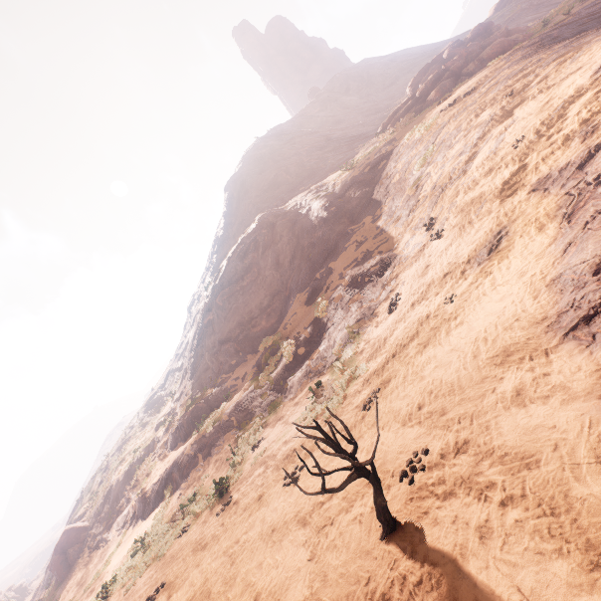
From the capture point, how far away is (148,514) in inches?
751

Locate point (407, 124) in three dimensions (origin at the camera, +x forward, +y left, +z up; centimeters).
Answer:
(2016, -681, 1117)

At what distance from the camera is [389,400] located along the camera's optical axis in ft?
23.8

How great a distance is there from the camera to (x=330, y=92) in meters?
59.3

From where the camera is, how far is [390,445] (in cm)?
592

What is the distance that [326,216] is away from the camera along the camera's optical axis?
774 inches

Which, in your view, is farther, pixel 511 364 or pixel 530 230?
pixel 530 230

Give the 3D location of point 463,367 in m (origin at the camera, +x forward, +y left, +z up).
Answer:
(5.82, -2.99, -1.23)

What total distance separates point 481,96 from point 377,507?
52.2ft

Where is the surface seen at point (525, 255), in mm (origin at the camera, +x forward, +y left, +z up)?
(6450, -4602, 926)

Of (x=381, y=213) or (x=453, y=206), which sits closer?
(x=453, y=206)

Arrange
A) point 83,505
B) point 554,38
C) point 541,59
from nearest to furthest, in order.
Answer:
point 541,59
point 554,38
point 83,505

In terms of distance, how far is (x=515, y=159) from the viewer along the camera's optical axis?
889 cm

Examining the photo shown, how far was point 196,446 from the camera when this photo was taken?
17.8 m

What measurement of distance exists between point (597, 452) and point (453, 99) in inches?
704

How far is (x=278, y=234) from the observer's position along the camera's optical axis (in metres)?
24.0

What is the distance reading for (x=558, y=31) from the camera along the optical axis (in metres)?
14.0

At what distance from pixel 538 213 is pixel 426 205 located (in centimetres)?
595

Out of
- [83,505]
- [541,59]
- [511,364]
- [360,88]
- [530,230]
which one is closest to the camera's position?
[511,364]

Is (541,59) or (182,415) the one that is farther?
(182,415)

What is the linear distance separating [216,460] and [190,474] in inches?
102

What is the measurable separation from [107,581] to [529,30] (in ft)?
147

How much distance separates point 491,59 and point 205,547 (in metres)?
32.0
